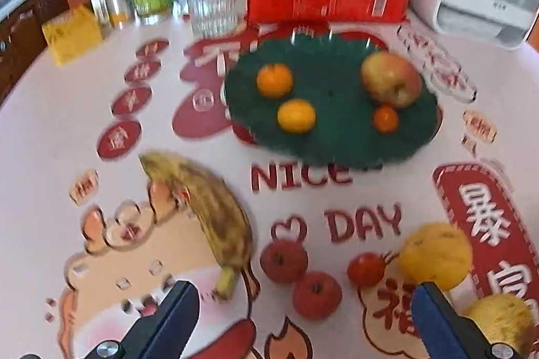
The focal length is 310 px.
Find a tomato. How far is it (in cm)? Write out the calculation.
Pixel: (366, 269)
Opposite edges: (347, 276), (386, 264)
Size in pixels = √((386 − 347)² + (276 − 264)²) = 41 px
Physical size ≈ 3.0 cm
Depth = focal length × physical size ÷ size in pixels = 310 × 3.0 ÷ 41 = 22.7 cm
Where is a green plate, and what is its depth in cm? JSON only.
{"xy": [334, 148], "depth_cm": 29.9}
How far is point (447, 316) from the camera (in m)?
0.088
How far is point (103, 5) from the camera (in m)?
0.426
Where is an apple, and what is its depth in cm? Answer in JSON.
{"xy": [391, 79], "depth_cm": 29.9}
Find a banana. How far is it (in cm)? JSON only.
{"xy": [207, 214], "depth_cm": 22.6}
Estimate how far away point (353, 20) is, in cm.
46.8
